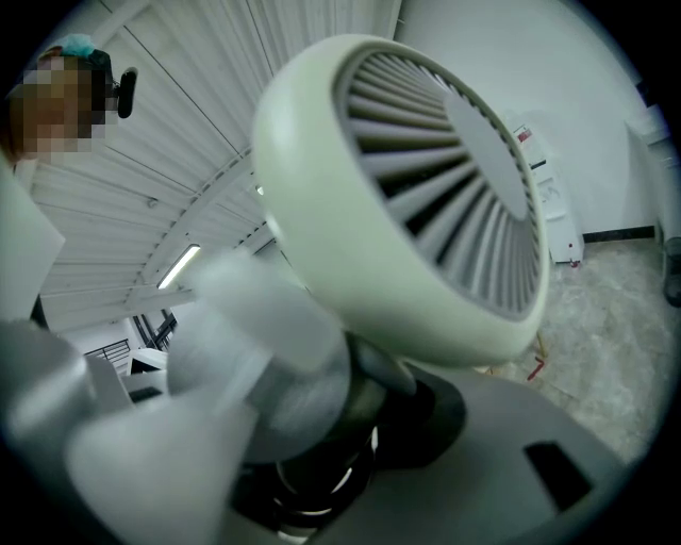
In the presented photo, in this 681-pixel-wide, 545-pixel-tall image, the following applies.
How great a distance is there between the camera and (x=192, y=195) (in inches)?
57.56

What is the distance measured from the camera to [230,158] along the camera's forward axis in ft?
4.778

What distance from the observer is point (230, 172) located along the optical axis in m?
1.597
